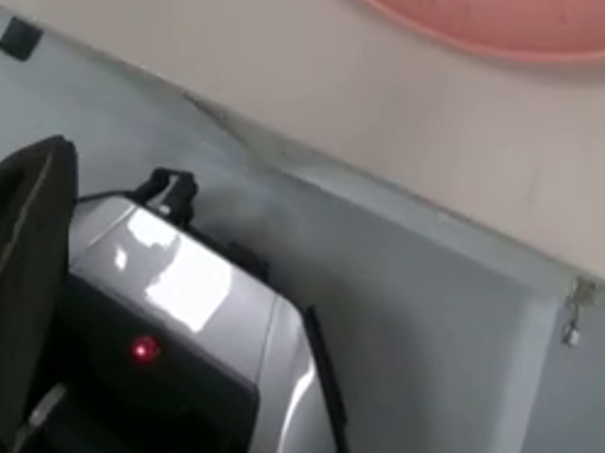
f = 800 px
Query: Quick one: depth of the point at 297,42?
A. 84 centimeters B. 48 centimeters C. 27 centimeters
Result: C. 27 centimeters
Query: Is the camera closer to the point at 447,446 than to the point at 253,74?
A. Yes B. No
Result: B. No
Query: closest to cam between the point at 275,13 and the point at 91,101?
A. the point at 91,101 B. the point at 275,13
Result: B. the point at 275,13
